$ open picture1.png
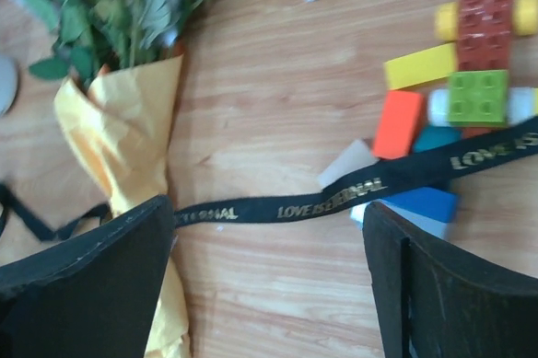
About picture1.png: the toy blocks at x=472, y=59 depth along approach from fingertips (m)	0.134
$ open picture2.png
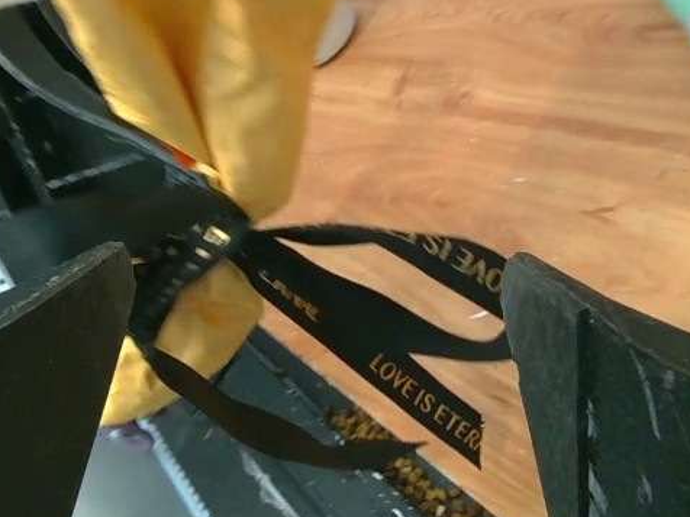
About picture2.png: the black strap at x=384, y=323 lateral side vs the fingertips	right
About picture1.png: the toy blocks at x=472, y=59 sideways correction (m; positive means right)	0.130
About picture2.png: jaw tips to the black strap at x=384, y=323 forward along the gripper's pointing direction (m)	0.048
